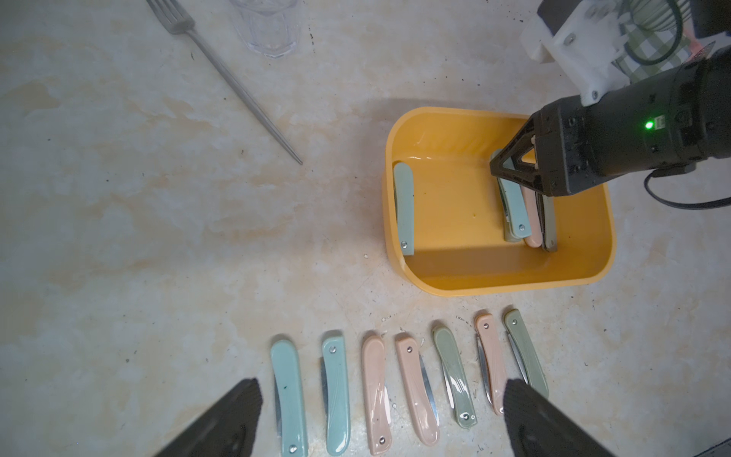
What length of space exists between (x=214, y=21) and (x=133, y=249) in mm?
232

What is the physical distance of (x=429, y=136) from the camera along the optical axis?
26.5cm

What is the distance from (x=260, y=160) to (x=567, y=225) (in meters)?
0.34

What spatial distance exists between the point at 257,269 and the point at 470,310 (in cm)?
22.8

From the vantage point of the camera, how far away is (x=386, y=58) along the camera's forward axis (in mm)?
311

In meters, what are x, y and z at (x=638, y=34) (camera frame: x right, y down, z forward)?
(0.411, -0.290, 0.391)

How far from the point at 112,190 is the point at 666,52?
752 mm

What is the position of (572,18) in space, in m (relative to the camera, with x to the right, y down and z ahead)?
(0.142, -0.143, 0.179)

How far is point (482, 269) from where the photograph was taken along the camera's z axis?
0.29 m

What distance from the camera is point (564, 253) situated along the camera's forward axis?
0.29 metres

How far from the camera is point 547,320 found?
0.30 metres

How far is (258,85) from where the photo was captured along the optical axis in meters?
0.27

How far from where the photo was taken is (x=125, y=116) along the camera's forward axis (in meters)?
0.24

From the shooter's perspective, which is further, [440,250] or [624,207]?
[624,207]

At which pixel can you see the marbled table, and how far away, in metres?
(158, 198), 0.236 metres

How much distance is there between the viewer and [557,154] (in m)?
0.18

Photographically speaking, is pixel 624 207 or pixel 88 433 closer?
pixel 88 433

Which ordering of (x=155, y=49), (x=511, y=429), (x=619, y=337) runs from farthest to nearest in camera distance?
(x=619, y=337) → (x=155, y=49) → (x=511, y=429)
